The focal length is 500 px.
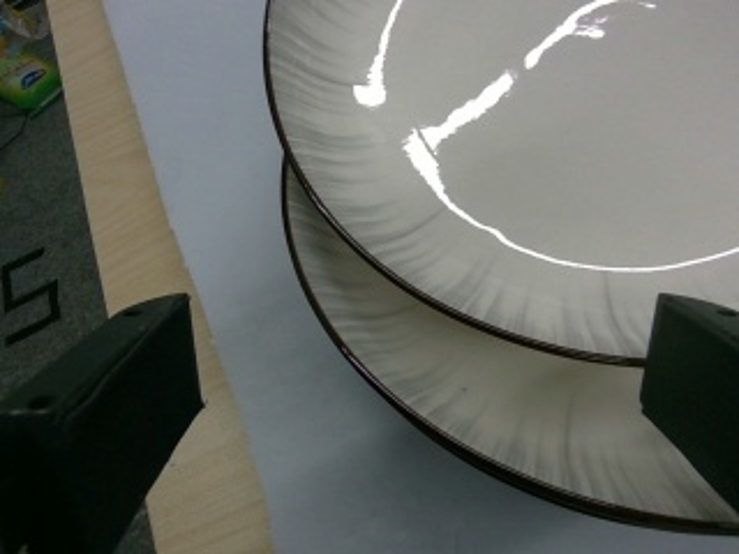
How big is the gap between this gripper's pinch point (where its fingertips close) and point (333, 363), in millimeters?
51

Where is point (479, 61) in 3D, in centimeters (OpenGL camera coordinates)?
(3.6, 7.1, -16.5)

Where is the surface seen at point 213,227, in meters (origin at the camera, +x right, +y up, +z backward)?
(-0.057, 0.018, -0.186)

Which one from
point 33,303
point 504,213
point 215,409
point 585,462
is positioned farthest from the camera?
point 33,303

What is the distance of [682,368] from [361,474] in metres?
0.089

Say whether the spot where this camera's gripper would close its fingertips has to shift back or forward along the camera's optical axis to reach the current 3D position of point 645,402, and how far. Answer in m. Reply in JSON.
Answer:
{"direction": "back", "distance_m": 0.025}

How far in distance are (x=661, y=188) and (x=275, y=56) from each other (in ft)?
0.385

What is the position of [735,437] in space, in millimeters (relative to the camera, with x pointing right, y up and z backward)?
(52, -23, -70)

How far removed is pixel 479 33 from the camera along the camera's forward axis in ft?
0.542

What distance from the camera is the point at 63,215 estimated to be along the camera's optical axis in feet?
3.554

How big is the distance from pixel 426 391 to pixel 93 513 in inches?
2.66

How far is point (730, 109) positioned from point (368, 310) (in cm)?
12.7

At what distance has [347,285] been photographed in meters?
0.127

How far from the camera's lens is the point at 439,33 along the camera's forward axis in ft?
0.540

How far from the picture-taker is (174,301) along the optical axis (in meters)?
0.084

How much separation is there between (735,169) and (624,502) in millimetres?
110

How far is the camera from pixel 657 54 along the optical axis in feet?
0.512

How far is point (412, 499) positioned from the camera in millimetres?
134

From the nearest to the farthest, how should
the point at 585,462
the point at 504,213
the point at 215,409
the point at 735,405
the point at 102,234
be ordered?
the point at 735,405, the point at 585,462, the point at 504,213, the point at 215,409, the point at 102,234

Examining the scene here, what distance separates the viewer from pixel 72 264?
1019 millimetres

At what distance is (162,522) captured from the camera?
0.162m

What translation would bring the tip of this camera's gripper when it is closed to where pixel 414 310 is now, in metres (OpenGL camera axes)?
(0.000, -0.001, -0.020)

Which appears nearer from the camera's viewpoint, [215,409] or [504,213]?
[504,213]

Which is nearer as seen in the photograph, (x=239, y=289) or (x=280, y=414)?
(x=280, y=414)

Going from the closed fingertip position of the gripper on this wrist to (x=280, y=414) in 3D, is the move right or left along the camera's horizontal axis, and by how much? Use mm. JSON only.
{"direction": "left", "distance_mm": 38}

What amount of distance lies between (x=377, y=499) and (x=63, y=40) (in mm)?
312

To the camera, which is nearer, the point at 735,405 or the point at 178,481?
the point at 735,405
